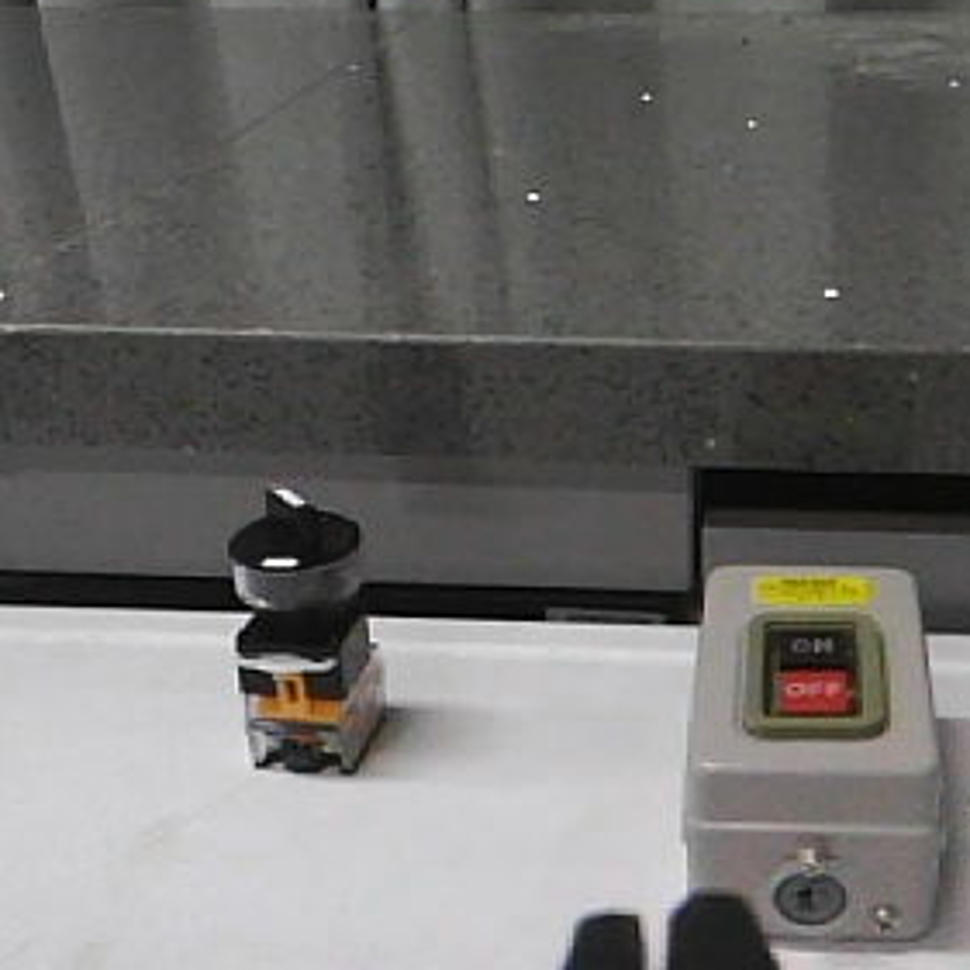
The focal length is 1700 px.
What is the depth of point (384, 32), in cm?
97.8
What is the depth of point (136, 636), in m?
0.536
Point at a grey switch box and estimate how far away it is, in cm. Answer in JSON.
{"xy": [816, 764], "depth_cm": 37.5}
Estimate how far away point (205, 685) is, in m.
0.510
